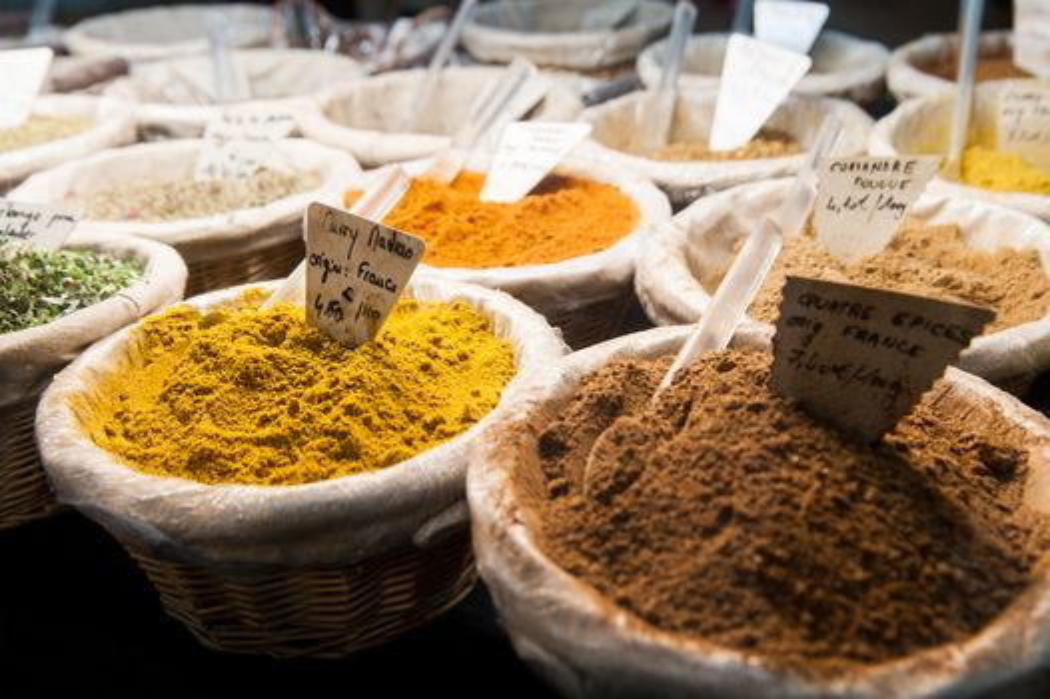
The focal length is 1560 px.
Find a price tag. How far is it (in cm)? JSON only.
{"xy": [865, 350], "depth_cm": 83.5}
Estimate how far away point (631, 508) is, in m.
0.83
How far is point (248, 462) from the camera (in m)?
0.93
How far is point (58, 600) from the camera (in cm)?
103.8
